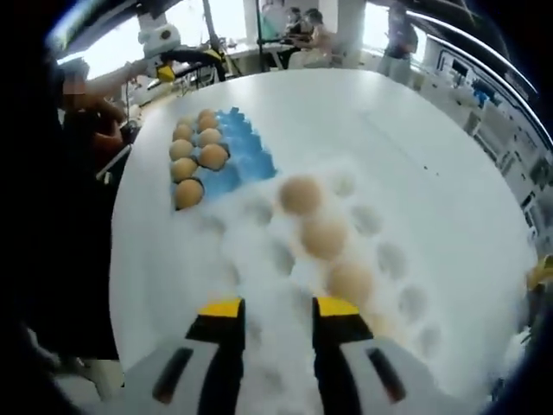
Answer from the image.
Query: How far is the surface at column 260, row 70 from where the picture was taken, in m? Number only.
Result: 1.664
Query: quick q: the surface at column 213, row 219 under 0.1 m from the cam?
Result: no
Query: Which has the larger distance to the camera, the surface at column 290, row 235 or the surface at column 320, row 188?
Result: surface at column 320, row 188
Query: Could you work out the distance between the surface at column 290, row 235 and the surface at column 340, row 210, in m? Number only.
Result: 0.058
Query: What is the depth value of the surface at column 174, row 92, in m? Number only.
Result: 2.764
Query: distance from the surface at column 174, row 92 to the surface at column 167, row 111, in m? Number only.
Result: 3.711
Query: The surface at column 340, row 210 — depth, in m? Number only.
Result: 0.179
